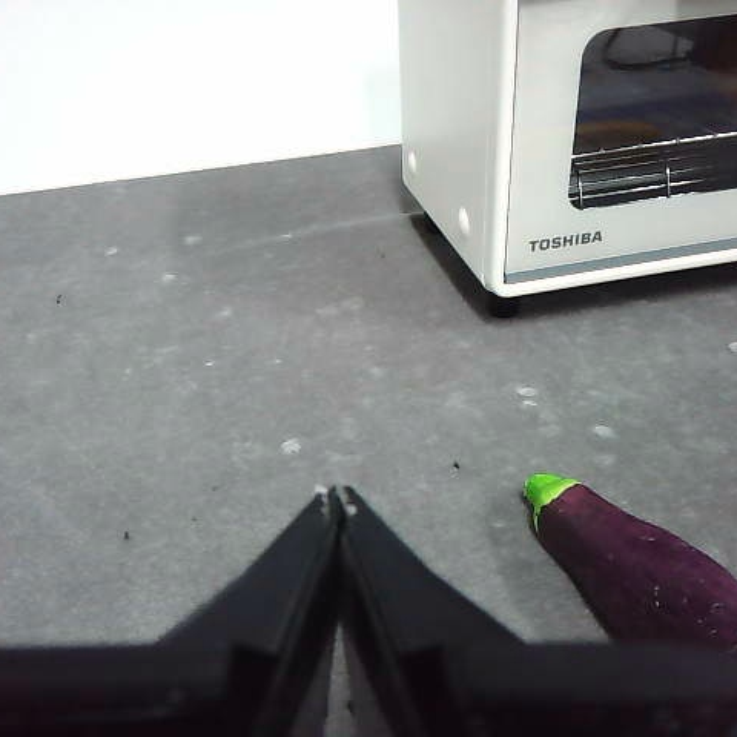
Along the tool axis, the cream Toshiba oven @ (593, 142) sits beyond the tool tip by 27cm.
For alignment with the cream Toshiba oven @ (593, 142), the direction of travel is right.
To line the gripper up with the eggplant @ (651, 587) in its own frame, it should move 10cm right and 7cm down.
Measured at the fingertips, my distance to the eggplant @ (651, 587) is 14cm.
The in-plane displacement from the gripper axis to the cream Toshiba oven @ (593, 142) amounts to 13cm right and 5cm up.
